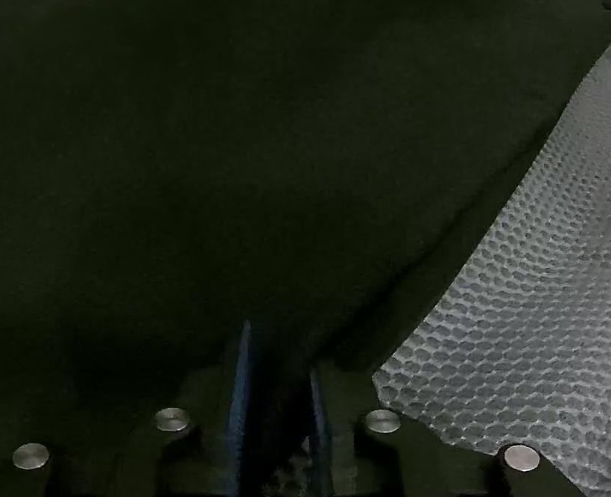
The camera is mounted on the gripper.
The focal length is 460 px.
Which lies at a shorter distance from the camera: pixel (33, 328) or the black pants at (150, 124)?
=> Pixel (33, 328).
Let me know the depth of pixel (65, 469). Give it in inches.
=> 2.5 inches.
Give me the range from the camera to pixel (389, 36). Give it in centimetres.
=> 18.4 centimetres.
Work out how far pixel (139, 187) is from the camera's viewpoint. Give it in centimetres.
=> 13.0 centimetres.
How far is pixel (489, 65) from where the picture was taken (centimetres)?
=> 19.8 centimetres.
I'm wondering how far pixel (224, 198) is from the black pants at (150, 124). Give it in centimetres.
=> 3.6 centimetres.
